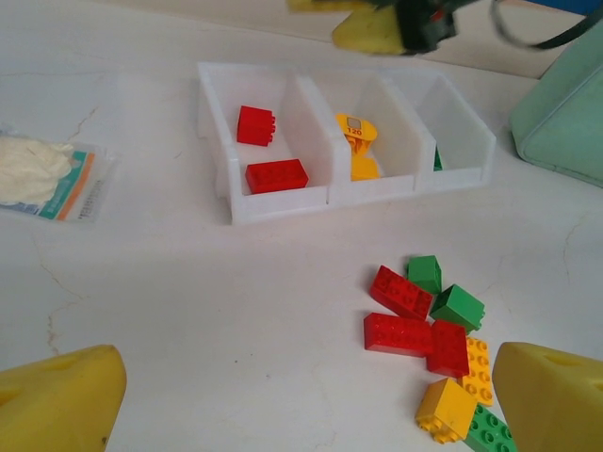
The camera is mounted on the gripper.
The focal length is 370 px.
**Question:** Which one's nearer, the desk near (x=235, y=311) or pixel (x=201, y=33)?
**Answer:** I'd say the desk near (x=235, y=311).

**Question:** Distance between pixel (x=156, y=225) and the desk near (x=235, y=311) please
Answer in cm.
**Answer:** They're about 11.6 centimeters apart.

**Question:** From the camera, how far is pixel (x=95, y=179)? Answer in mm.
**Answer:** Somewhere near 368 millimeters.

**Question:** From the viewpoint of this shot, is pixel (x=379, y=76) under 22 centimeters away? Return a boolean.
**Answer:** false

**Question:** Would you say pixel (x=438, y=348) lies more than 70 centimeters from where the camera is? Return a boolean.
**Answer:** false

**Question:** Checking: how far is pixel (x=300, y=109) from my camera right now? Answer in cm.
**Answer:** It's roughly 42.5 centimeters from the lens.

